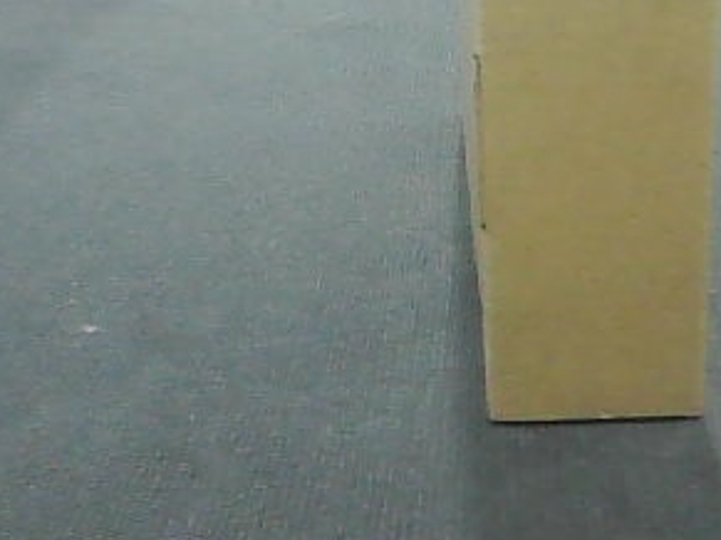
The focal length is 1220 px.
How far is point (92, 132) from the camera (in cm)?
52.6
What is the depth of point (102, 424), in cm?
32.4
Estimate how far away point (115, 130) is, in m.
0.53
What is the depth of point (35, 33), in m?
0.66
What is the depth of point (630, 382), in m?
0.30
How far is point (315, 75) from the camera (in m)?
0.59
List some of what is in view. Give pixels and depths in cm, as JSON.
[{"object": "dark grey conveyor belt", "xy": [78, 300], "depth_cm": 38.9}]
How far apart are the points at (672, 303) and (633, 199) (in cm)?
2.9
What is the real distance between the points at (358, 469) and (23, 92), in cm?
34.9
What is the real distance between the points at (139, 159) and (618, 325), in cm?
26.7
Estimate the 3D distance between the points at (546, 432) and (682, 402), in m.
0.04
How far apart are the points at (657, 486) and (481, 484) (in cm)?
4.2
